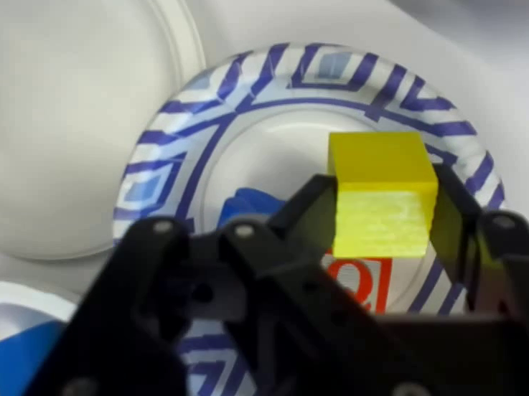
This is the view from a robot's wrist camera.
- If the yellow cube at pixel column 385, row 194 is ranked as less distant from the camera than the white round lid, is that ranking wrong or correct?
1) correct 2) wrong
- 1) correct
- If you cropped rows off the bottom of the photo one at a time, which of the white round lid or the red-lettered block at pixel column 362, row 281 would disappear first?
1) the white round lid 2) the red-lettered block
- 2) the red-lettered block
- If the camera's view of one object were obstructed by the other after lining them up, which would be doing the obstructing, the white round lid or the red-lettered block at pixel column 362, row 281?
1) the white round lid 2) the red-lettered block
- 2) the red-lettered block
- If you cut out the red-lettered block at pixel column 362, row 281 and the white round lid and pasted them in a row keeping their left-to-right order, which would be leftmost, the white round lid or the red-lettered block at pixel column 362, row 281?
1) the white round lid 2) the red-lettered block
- 1) the white round lid
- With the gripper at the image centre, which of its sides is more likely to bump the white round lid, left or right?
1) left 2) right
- 1) left
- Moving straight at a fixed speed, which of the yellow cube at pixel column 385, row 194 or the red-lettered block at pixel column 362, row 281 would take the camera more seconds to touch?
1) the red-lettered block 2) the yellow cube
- 2) the yellow cube
